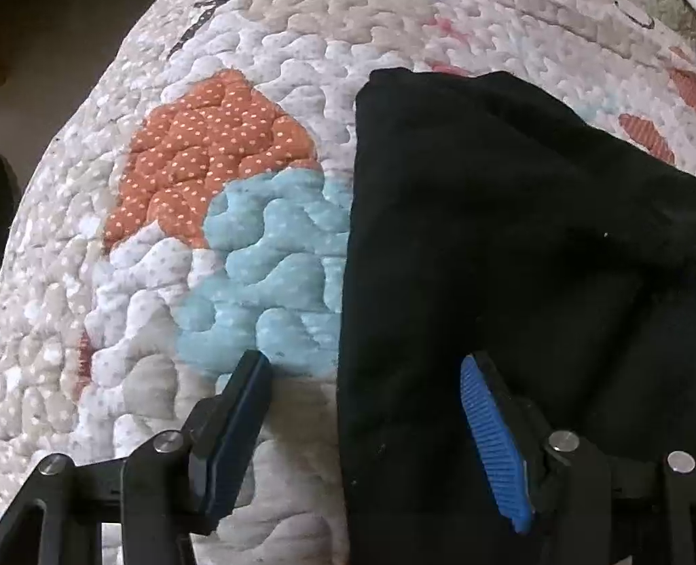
In terms of distance to the camera, which is greater: pixel (565, 51) or pixel (424, 169)?
pixel (565, 51)
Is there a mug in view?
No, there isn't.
From where this photo was taken, how far away is the patchwork quilt at (206, 146), in centimeters? Number only.
16
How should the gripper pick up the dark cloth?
Pinch its edge gently and lift.
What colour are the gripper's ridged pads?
The ridged pads are blue.
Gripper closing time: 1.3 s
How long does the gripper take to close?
The gripper takes 1.3 s to close.
